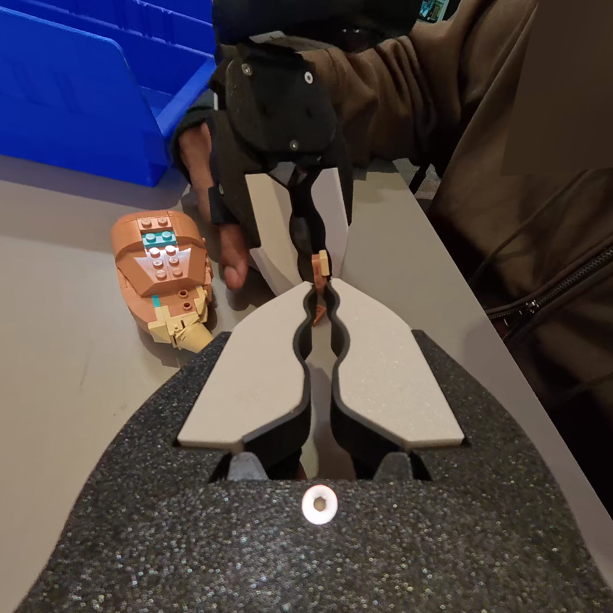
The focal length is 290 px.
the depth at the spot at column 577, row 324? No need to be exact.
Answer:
About 20 centimetres
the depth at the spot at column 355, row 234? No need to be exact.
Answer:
About 28 centimetres
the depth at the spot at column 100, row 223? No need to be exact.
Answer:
About 23 centimetres
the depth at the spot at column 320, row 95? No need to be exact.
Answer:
About 18 centimetres
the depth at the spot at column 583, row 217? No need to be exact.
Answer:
About 20 centimetres
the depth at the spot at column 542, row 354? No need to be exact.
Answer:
About 22 centimetres
